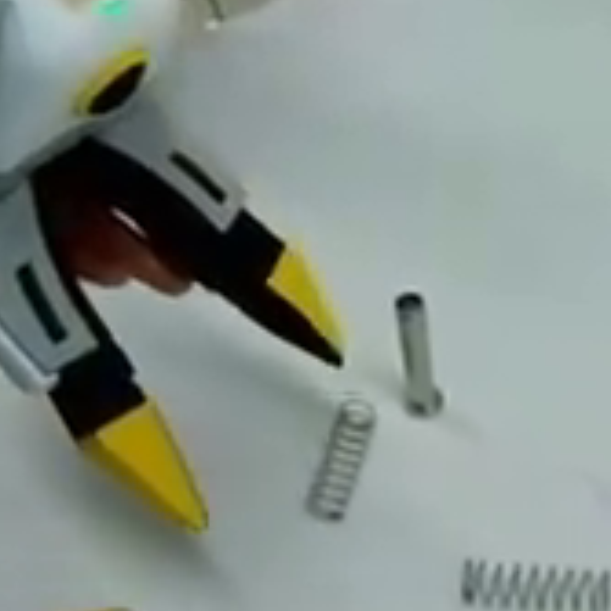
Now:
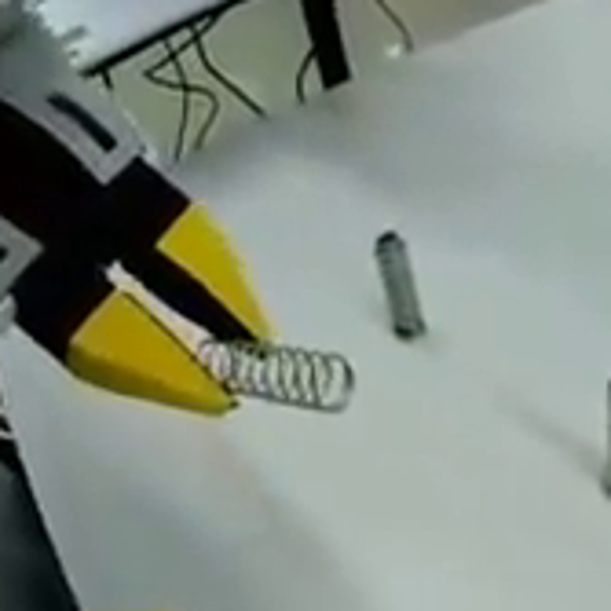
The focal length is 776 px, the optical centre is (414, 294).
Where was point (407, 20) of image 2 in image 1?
out of view
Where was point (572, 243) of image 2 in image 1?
[376, 190]
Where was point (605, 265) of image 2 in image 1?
[407, 208]
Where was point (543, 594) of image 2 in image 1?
[364, 510]
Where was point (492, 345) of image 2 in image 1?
hidden
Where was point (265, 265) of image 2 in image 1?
hidden
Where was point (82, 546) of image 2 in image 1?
out of view
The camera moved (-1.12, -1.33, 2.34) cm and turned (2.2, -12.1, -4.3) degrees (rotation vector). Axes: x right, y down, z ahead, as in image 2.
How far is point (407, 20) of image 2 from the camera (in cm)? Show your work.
Match in image 1: out of view, so can't triangulate
Estimated depth ≈ 341.5 cm
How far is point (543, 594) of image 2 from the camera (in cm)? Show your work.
Match in image 1: (364, 510)
Lens distortion: too large to triangulate
Estimated depth ≈ 26.6 cm
